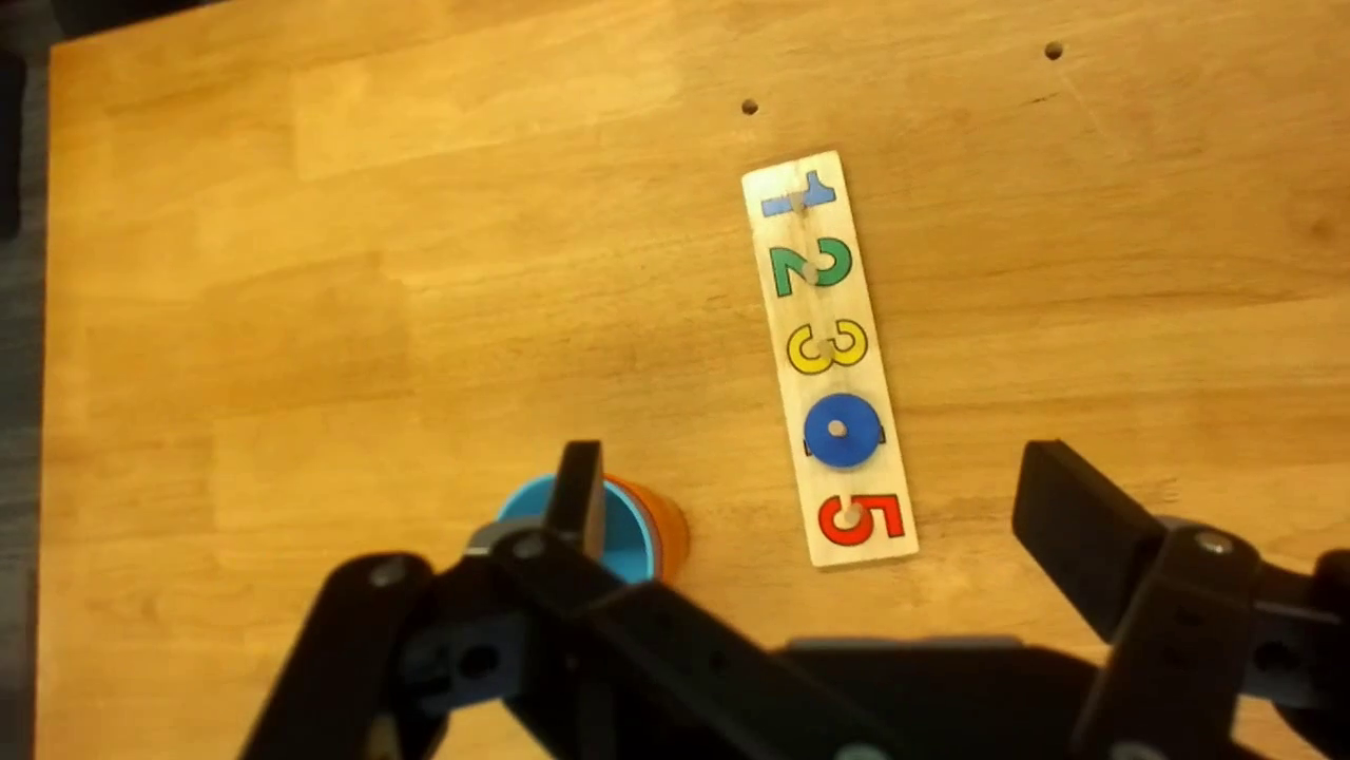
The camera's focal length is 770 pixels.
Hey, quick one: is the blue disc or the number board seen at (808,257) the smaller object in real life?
the blue disc
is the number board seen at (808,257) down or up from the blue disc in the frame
up
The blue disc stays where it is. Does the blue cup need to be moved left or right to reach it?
right
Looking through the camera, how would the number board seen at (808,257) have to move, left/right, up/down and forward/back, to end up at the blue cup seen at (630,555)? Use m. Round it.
left 0.09 m; down 0.16 m; back 0.03 m
